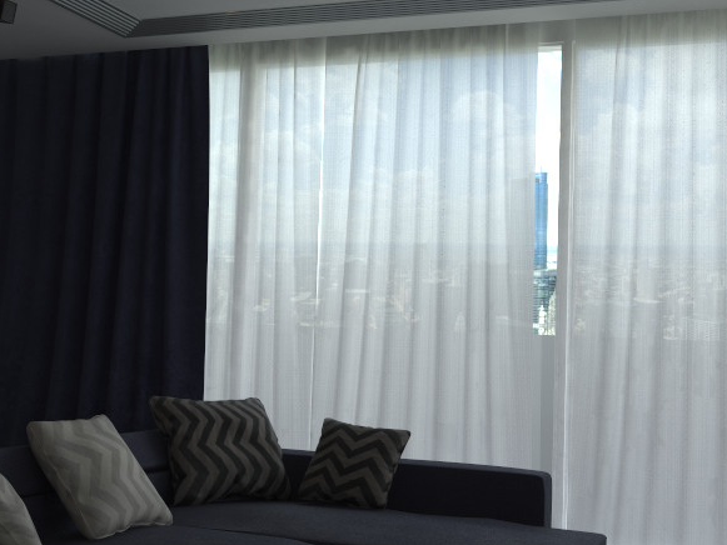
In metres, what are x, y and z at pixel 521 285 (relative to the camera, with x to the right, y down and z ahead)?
(0.75, 0.06, 5.28)

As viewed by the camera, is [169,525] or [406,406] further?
[406,406]

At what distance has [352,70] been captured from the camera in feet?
18.6

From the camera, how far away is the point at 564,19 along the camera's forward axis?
5.18 meters

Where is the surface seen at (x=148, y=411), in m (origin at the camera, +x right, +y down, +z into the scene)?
(-1.14, 0.74, 5.86)

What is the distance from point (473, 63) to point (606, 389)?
66.7 inches

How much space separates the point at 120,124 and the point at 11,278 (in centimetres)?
107

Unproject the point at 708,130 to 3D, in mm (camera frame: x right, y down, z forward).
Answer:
(1557, -642, 5030)

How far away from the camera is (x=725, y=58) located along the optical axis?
495 centimetres

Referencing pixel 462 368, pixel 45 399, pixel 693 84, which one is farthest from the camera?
pixel 45 399

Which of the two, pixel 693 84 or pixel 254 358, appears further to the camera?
pixel 254 358

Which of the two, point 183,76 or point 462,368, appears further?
point 183,76

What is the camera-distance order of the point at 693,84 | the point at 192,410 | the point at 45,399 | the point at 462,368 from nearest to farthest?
the point at 192,410 < the point at 693,84 < the point at 462,368 < the point at 45,399

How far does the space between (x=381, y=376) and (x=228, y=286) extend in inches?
39.2

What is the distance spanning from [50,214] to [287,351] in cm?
160

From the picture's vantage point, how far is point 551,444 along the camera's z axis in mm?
5283

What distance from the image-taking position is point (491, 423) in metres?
5.24

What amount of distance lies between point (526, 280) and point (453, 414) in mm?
735

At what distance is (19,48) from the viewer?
6015 millimetres

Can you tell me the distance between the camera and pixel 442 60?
17.9 feet

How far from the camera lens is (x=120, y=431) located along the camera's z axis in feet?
19.3

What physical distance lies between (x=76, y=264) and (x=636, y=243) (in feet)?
9.79

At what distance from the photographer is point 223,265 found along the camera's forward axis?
584 centimetres
